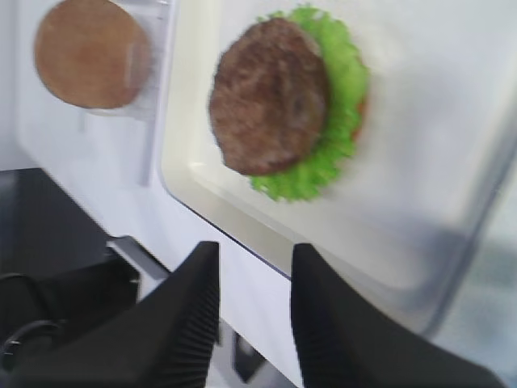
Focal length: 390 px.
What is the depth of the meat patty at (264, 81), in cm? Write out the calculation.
Physical span: about 8.1 cm
Edges: (251, 27), (285, 168)
Span in pixels = sqrt((285 - 251)^2 + (168 - 27)^2) = 145 px
Depth = focal length * physical span / span in pixels = 390 * 8.1 / 145 = 21.8 cm
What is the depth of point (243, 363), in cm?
33.4
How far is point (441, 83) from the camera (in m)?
0.191
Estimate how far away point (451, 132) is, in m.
0.191
